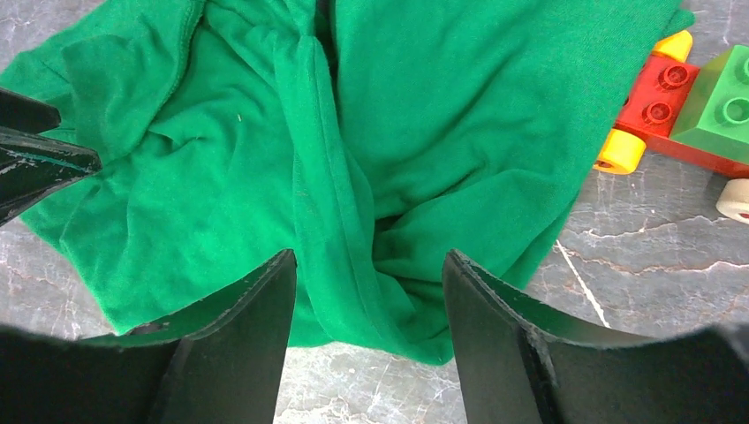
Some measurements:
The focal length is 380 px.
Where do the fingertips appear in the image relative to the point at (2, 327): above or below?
above
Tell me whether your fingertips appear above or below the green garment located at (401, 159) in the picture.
below
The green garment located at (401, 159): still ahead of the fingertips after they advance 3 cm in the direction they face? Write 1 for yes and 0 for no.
1
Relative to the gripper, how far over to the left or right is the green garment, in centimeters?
right 1.6 cm
